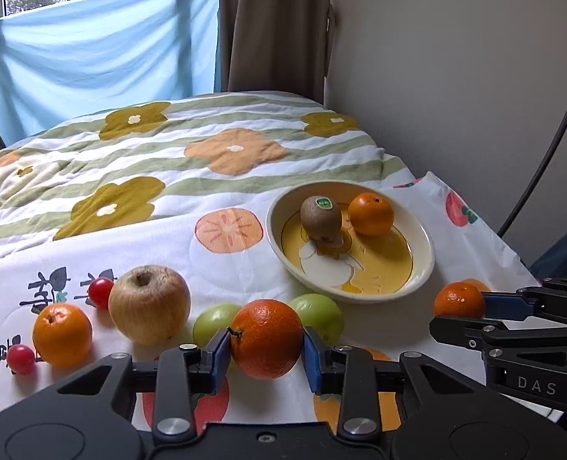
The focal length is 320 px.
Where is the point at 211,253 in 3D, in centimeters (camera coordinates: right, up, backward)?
(-8.1, -2.5, -34.9)

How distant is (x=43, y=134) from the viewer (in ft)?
3.108

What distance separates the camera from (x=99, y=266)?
31.6 cm

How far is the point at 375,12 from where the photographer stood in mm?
996

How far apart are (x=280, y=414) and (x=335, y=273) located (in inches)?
6.33

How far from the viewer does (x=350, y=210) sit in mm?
379

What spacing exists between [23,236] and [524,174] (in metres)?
1.310

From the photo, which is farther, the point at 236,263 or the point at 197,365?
the point at 236,263

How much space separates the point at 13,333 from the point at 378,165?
35.60 inches

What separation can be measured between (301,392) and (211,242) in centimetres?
20.0

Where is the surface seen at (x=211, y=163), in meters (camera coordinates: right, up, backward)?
(-0.193, 0.182, -0.829)

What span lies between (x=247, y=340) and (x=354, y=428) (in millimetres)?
75

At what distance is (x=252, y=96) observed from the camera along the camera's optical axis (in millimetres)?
1193

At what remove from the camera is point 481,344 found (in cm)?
13.5

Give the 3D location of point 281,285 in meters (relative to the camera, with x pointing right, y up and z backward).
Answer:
(-0.002, -0.057, -0.323)

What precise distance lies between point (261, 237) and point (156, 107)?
38.58 inches

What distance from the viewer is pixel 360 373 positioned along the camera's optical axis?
0.274ft

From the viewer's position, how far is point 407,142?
108.3 cm

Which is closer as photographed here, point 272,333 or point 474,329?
point 272,333

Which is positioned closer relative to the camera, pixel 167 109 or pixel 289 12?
pixel 167 109

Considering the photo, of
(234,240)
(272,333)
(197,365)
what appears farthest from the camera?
(234,240)

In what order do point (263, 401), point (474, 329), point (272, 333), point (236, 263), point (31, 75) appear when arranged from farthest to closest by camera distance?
point (31, 75), point (236, 263), point (263, 401), point (474, 329), point (272, 333)

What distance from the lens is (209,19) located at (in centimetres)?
126.1
